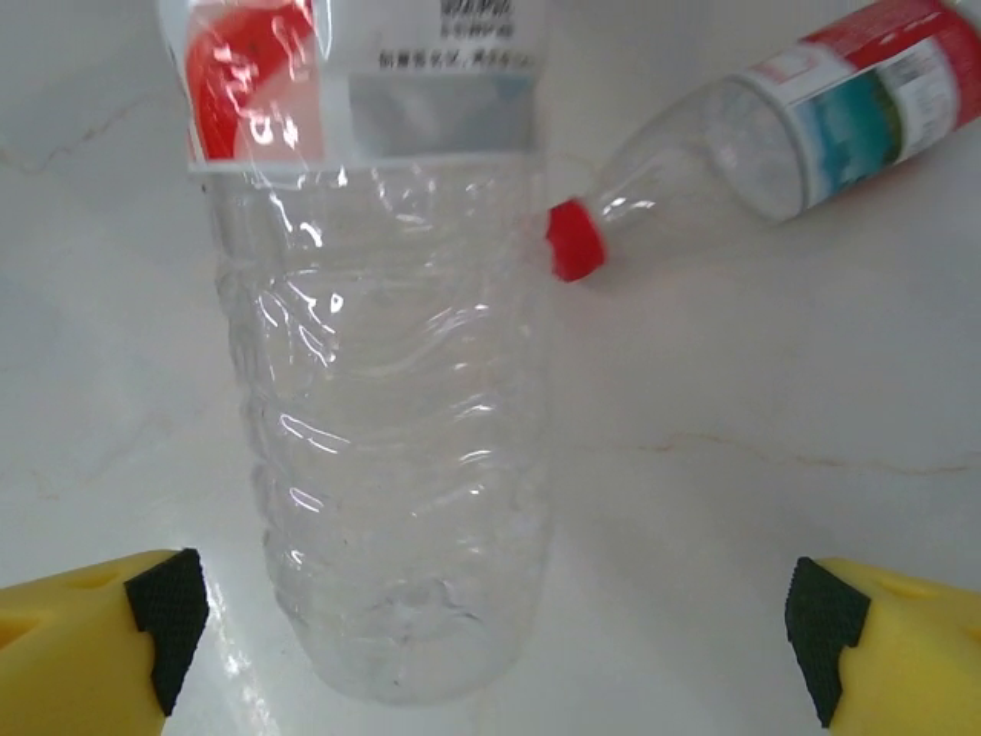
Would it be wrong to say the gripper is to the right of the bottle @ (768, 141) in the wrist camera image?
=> yes
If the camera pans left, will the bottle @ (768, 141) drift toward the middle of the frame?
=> no
